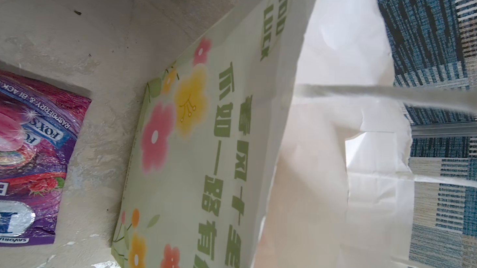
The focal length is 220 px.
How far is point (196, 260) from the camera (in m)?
0.116
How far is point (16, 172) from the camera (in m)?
0.201
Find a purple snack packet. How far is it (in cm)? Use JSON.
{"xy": [12, 121], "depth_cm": 19.6}
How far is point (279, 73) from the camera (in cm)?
8.8
